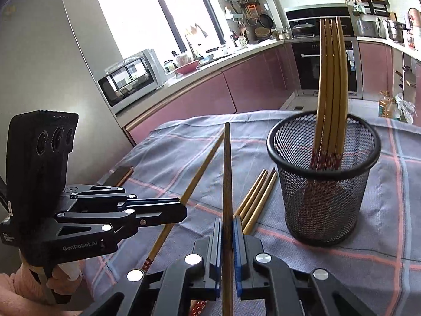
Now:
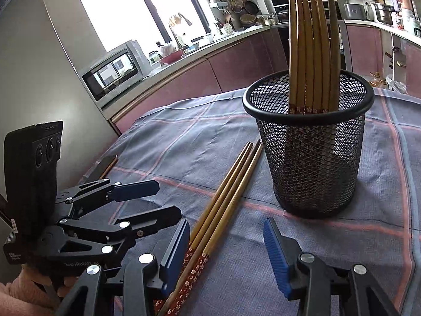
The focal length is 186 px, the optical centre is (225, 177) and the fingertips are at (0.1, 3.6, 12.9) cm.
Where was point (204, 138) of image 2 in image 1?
[221, 161]
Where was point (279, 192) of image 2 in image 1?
[291, 222]
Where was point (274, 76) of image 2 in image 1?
[293, 117]
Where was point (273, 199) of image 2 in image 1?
[284, 226]
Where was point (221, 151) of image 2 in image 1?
[237, 175]
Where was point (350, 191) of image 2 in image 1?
[351, 224]
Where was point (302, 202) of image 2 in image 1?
[310, 233]
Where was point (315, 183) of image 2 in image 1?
[322, 218]
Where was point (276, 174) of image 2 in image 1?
[289, 205]
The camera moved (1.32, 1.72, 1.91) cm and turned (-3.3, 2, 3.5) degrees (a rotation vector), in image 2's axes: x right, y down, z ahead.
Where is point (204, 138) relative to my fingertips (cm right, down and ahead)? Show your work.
In image 1: (221, 161)
Lens distortion: small
Without the rotation = (221, 161) rotated by (3.3, -2, -3.5) degrees = (213, 151)
Parallax in y = 151 - 138 = 13 px
Pixels from centre = 151 - 177 = -26 px
Depth = (focal length * move down - pixels from centre * move ahead) / parallax = (186 * 1.72 - (-26) * 1.91) / 13 = (319.92 - (-49.66)) / 13 = 369.58 / 13 = 28.4 cm
Right of the camera = (x - centre x) * depth / focal length = (204 - 225) * 28.4 / 186 = -3.2 cm
Down from the camera = (y - centre y) * depth / focal length = (138 - 177) * 28.4 / 186 = -6.0 cm
Offset = (right, down, depth) - fingertips = (-3.2, -6.0, 28.4) - (0.1, 3.6, 12.9) = (-3.3, -9.6, 15.5) cm
Between the fingers? no
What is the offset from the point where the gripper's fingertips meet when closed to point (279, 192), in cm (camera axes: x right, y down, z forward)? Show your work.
In image 1: (291, 222)
Lens distortion: too large to triangulate
Estimated depth ~ 15.5 cm
Right of the camera = (x - centre x) * depth / focal length = (279 - 225) * 15.5 / 186 = 4.5 cm
Down from the camera = (y - centre y) * depth / focal length = (192 - 177) * 15.5 / 186 = 1.2 cm
Offset = (right, down, depth) - fingertips = (4.5, 1.2, 15.5) - (0.1, 3.6, 12.9) = (4.4, -2.4, 2.6) cm
Between the fingers? no
